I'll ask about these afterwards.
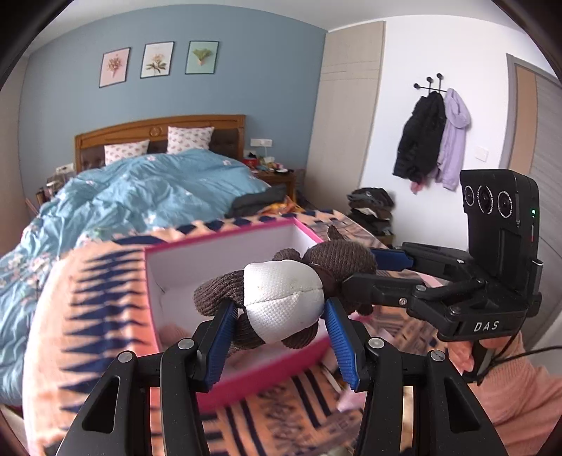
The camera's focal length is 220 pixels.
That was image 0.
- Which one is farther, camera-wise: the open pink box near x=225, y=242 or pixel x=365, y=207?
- Pixel x=365, y=207.
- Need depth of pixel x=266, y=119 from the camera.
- 6.7 ft.
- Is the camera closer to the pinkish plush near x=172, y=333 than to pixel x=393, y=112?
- Yes.
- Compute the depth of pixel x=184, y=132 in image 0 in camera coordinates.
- 5.2 ft.
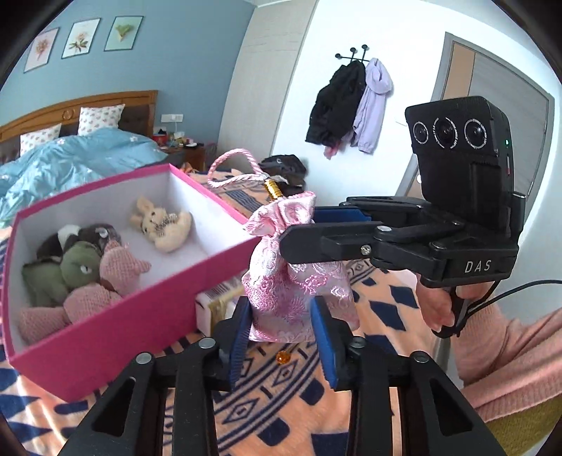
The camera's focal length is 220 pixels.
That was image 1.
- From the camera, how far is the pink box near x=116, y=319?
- 0.4 ft.
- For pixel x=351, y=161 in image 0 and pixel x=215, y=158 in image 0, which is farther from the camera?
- Pixel x=351, y=161 in image 0.
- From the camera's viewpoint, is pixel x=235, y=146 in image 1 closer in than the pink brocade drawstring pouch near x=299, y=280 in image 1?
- No.
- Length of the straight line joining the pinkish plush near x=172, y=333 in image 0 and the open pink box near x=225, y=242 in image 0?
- 0.6 ft.
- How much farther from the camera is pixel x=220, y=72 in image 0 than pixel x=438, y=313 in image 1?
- 4.7 ft.
